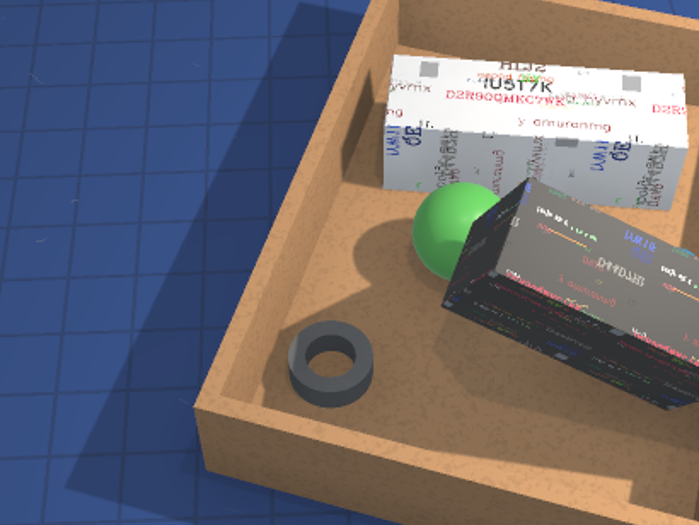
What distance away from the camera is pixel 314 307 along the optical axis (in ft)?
2.887

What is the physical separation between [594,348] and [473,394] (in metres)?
0.097

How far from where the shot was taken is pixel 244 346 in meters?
0.786

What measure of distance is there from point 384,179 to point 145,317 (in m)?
0.193

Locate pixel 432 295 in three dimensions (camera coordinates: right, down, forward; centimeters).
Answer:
(5.5, 2.2, 88.5)

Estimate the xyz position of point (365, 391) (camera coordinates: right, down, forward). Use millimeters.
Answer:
(10, 81, 839)

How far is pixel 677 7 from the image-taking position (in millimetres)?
1057

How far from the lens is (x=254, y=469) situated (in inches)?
31.10

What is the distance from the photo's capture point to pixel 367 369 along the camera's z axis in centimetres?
82.8

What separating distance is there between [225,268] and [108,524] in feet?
0.653

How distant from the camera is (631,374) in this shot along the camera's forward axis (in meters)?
0.791

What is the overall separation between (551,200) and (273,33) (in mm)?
379

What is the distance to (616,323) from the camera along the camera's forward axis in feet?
2.397

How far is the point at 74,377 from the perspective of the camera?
85.2 centimetres
